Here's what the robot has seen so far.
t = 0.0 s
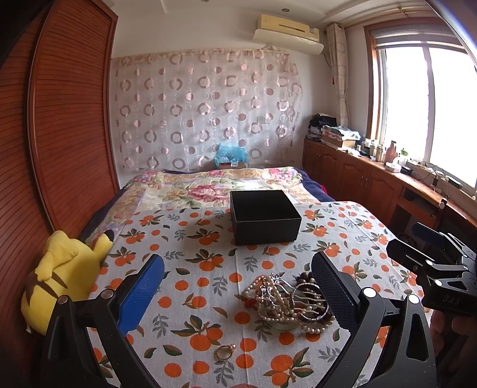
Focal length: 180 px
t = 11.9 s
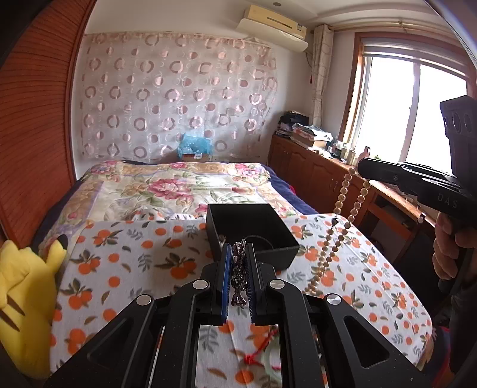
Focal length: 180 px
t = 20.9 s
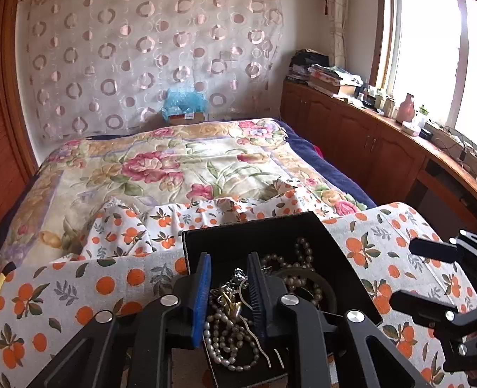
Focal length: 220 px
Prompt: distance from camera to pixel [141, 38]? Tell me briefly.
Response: Somewhere near 4.1 feet.

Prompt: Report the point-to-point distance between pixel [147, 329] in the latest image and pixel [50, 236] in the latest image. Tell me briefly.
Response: Just about 2.3 feet.

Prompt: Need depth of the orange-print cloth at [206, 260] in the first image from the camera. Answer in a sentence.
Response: I'd say 1.0 feet.

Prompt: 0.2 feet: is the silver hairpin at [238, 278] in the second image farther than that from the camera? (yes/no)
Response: Yes

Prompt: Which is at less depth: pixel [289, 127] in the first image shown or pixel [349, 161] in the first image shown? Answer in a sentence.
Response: Pretty sure it's pixel [349, 161] in the first image shown.

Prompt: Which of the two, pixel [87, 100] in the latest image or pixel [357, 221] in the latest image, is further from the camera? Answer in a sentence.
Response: The more distant is pixel [87, 100] in the latest image.

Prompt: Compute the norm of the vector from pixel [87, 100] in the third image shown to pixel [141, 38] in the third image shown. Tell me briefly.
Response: Just about 2.2 feet.

